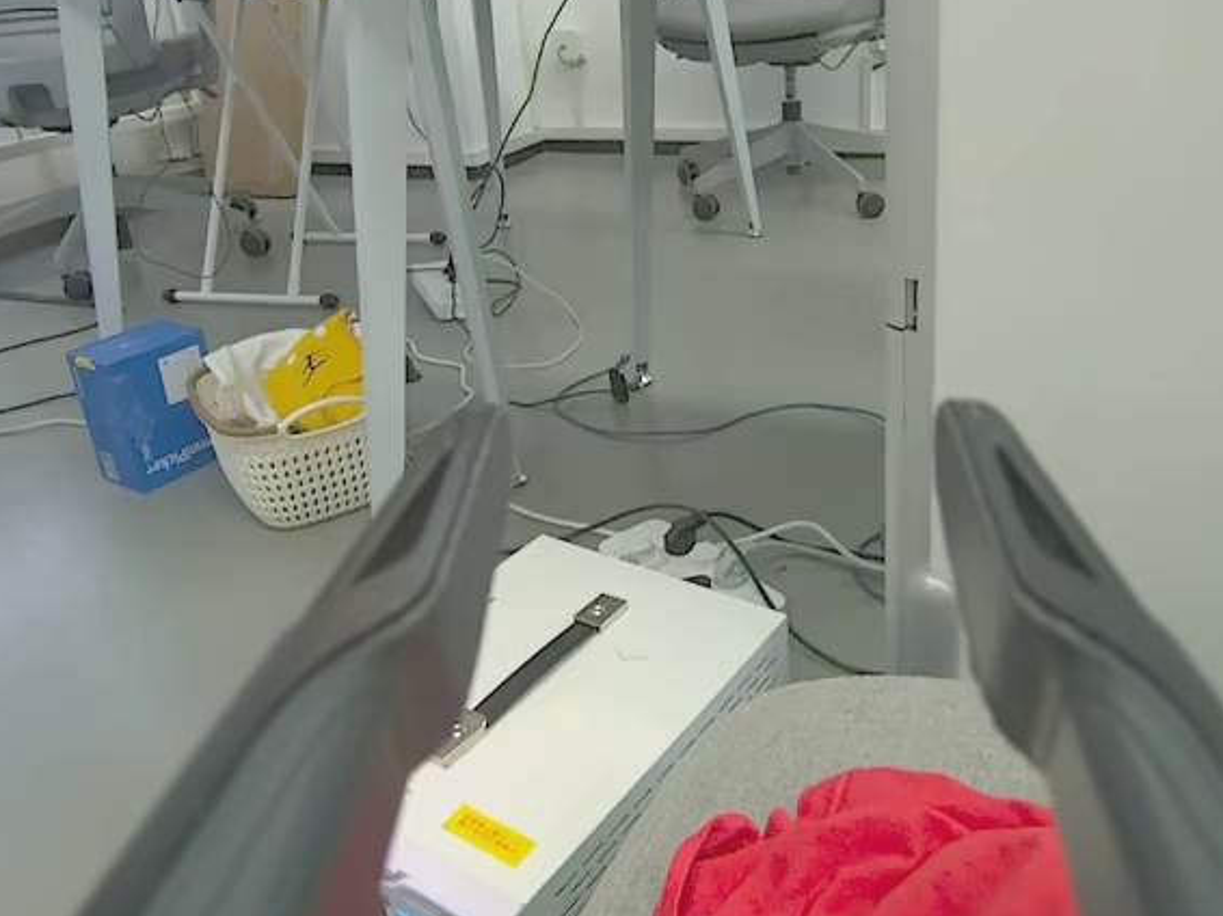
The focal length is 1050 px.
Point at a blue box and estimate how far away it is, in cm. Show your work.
Pixel: (130, 372)
Edges: (127, 331), (176, 478)
Apparent size = √((176 - 127)² + (478 - 331)²) = 155 px
Real size ≈ 21.8 cm
Distance from the camera = focal length × real size / apparent size = 1050 × 21.8 / 155 = 147.7 cm
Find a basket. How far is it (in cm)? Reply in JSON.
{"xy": [294, 474], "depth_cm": 133.1}
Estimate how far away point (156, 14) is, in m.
2.335
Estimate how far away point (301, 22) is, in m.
2.499
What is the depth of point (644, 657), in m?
0.788
